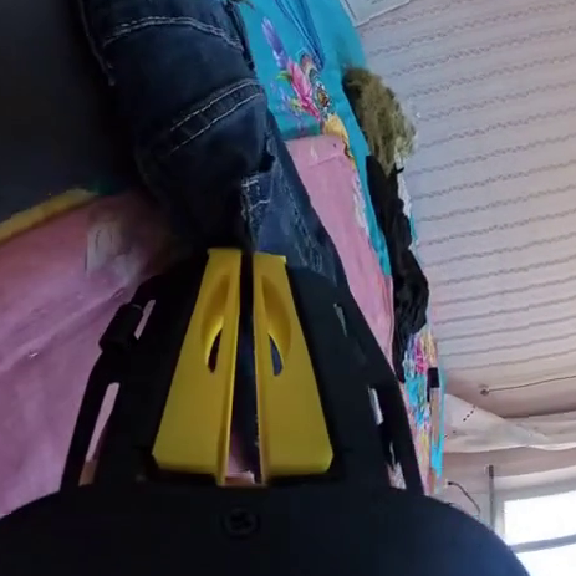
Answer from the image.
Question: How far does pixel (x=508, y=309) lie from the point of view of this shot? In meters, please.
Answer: 1.968 meters

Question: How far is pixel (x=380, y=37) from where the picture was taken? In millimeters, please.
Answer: 1537 millimeters

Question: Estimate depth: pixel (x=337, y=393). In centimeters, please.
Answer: 7.8 centimeters

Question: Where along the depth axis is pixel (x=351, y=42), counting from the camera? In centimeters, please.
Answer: 119.7 centimeters

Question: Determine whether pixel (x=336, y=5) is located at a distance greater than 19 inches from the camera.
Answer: yes

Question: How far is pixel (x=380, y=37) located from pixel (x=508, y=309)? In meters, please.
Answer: 1.756 meters

